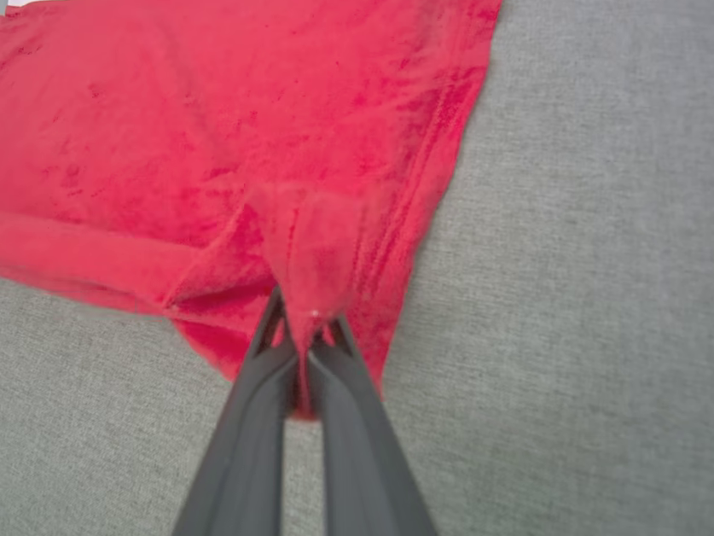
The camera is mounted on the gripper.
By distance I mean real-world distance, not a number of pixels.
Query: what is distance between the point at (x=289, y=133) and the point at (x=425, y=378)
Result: About 13.5 centimeters
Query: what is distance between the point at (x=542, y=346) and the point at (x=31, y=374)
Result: About 23.5 centimeters
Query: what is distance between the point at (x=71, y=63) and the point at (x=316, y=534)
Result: About 33.6 centimeters
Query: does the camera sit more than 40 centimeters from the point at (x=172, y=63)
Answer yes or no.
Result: No
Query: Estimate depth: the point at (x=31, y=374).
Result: About 18.8 centimeters
